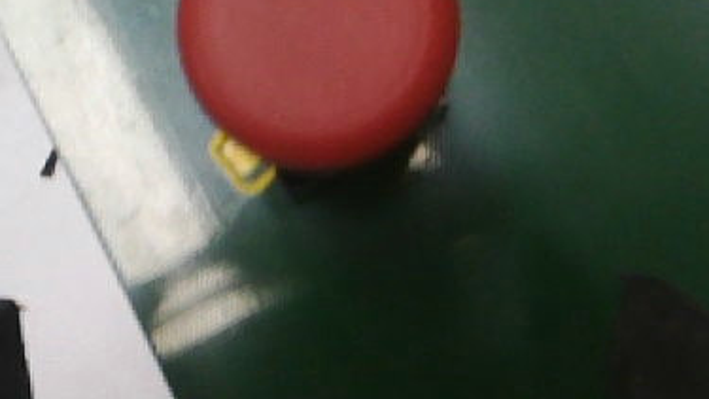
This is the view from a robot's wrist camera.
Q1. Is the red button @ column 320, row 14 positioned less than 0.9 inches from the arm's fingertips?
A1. No

